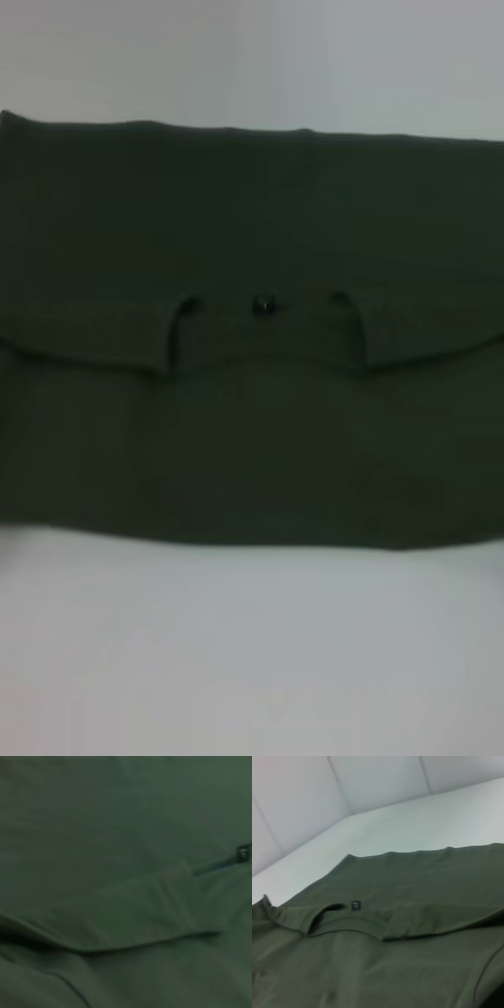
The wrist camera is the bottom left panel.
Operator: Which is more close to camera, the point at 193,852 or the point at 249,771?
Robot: the point at 193,852
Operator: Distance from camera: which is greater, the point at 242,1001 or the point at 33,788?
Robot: the point at 33,788
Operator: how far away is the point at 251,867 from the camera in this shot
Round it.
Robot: 43 centimetres
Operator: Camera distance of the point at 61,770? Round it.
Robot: 49 centimetres
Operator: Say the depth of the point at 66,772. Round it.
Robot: 49 centimetres
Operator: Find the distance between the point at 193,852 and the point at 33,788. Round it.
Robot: 16 centimetres
